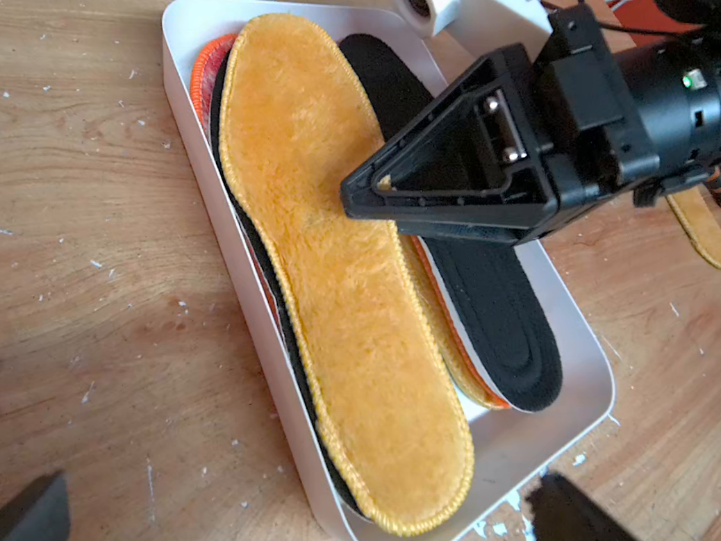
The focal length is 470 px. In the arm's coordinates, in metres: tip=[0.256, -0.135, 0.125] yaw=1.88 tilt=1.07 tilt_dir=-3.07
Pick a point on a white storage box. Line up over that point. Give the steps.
White storage box: pixel (197, 130)
Where the gripper would land: (181, 516)
Offset right in the picture ≈ -0.020 m, ignoring height (the point only appears right of the landing spot because of the viewpoint)
Offset up in the picture ≈ 0.146 m
Picture right, in the arm's axes = (cos(yaw), sin(yaw)) = (cos(1.88), sin(1.88)) = (-0.304, 0.953)
Picture up, in the arm's axes = (-sin(yaw), cos(yaw)) = (-0.953, -0.304)
Move = offset right × picture right + offset up × picture up = -0.020 × (-0.304, 0.953) + 0.146 × (-0.953, -0.304) = (-0.133, -0.063) m
New position = tip + move = (0.256, -0.135) + (-0.133, -0.063) = (0.123, -0.198) m
Length of the move = √((-0.133)² + (-0.063)²) = 0.147 m
Lined up to begin with (within 0.02 m)? 0.147 ≥ 0.02, so no
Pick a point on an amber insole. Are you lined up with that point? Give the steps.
Amber insole: pixel (342, 275)
Where the gripper would land: (181, 516)
Offset right in the picture ≈ 0.052 m
Offset up in the picture ≈ 0.088 m
Picture right, in the arm's axes = (cos(yaw), sin(yaw)) = (cos(1.88), sin(1.88)) = (-0.304, 0.953)
Picture up, in the arm's axes = (-sin(yaw), cos(yaw)) = (-0.953, -0.304)
Move = offset right × picture right + offset up × picture up = 0.052 × (-0.304, 0.953) + 0.088 × (-0.953, -0.304) = (-0.100, 0.023) m
New position = tip + move = (0.256, -0.135) + (-0.100, 0.023) = (0.156, -0.112) m
Length of the move = √((-0.100)² + 0.023²) = 0.103 m
Lined up (within 0.02 m)? 0.103 ≥ 0.02, so no
